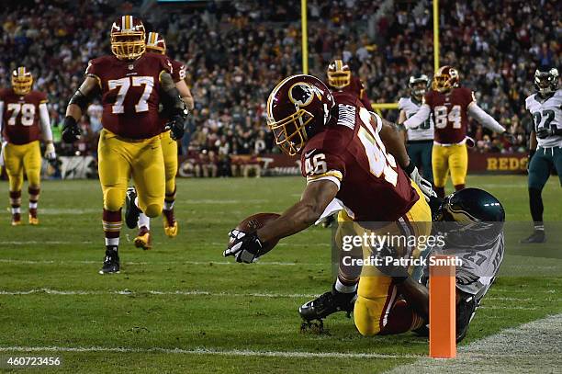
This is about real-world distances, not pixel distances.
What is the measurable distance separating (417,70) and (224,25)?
920 centimetres

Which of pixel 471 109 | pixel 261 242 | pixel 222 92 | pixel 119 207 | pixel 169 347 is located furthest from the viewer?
pixel 222 92

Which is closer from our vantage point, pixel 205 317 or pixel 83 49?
pixel 205 317

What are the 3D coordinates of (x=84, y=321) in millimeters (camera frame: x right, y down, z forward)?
(-1019, 693, 10992)

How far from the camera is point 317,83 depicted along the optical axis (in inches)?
360

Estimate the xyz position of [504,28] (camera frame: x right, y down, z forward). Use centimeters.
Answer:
(534, -379, 5075)

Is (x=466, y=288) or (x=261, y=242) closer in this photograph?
(x=261, y=242)

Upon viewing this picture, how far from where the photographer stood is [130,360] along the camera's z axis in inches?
351

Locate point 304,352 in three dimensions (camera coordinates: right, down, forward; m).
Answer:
(0.10, 0.72, 9.29)

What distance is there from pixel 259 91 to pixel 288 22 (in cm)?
456

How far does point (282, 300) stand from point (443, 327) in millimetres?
3846

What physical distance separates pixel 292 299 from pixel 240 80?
1603 inches

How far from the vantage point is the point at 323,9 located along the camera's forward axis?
182 feet

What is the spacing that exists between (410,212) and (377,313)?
0.49m

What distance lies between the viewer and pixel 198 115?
51.1 metres

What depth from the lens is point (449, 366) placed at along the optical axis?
848cm

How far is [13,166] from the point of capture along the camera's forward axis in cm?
2452

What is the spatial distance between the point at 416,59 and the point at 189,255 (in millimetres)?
32995

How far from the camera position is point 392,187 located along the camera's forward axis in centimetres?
939

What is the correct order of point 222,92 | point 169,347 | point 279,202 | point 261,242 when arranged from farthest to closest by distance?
point 222,92 > point 279,202 > point 169,347 > point 261,242

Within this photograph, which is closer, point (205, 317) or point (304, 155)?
point (304, 155)

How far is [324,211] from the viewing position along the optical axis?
8836 millimetres

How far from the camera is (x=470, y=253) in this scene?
10.1 meters
